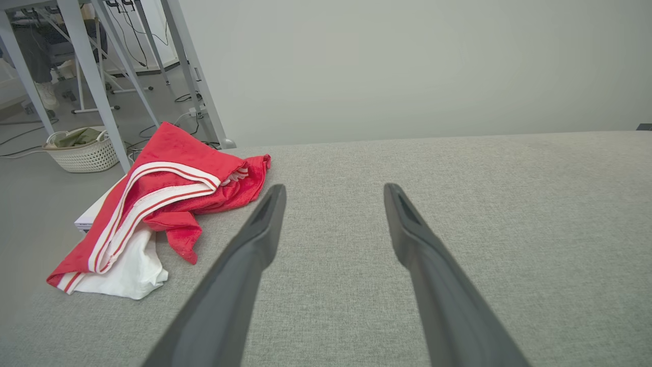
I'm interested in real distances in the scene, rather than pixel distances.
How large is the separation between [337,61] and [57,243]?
1.083 metres

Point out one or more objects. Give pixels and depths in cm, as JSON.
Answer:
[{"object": "white laundry basket", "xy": [82, 150], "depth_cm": 104.5}]

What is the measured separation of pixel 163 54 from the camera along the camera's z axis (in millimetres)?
2391

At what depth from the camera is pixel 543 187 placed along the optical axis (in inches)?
12.28

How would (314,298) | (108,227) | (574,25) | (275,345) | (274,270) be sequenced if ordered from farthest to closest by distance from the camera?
1. (574,25)
2. (108,227)
3. (274,270)
4. (314,298)
5. (275,345)

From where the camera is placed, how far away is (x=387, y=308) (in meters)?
0.214

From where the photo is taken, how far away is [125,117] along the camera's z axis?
1.659 m

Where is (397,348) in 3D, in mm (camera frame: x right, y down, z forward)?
(57, 136, 191)

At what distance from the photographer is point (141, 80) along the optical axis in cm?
237.1

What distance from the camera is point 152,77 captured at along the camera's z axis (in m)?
2.452

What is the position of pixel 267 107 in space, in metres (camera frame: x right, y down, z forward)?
(-0.156, -0.186, 0.678)

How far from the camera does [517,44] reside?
0.515m

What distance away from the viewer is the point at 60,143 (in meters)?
1.096

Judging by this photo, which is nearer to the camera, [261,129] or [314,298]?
[314,298]

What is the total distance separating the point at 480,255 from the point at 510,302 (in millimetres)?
47

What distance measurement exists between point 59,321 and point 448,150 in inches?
21.12

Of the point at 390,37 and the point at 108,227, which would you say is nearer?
the point at 108,227

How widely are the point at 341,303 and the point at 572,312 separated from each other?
0.195 m
